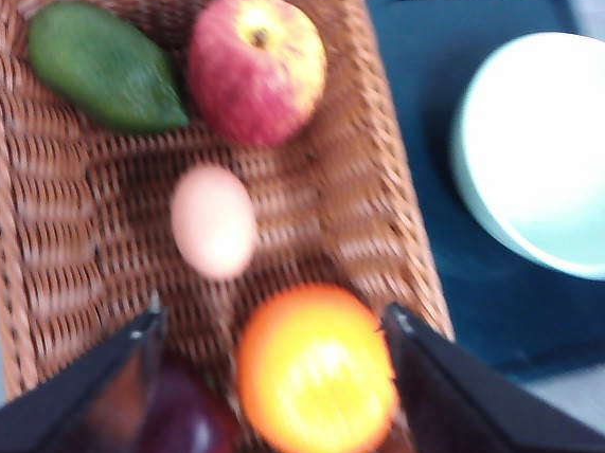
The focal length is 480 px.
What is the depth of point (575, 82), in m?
0.31
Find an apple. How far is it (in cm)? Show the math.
Pixel: (257, 61)
Edge pixels: (189, 69), (324, 69)
Span in the image = 324 − 189 = 135 px
Physical span ≈ 6.6 cm
Depth = focal length × physical span / span in the image = 480 × 6.6 / 135 = 23.5 cm
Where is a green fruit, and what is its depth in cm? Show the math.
Pixel: (90, 55)
Edge pixels: (81, 109), (139, 30)
Span in the image = √((139 − 81)² + (109 − 30)²) = 98 px
Physical span ≈ 4.8 cm
Depth = focal length × physical span / span in the image = 480 × 4.8 / 98 = 23.5 cm
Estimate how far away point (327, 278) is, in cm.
28.3
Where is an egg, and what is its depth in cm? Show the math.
Pixel: (213, 212)
Edge pixels: (207, 164), (220, 279)
Span in the image = √((220 − 207)² + (279 − 164)²) = 116 px
Physical span ≈ 6.0 cm
Depth = focal length × physical span / span in the image = 480 × 6.0 / 116 = 24.8 cm
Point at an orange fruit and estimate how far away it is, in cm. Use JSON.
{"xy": [316, 390], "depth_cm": 21.3}
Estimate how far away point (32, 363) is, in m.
0.20
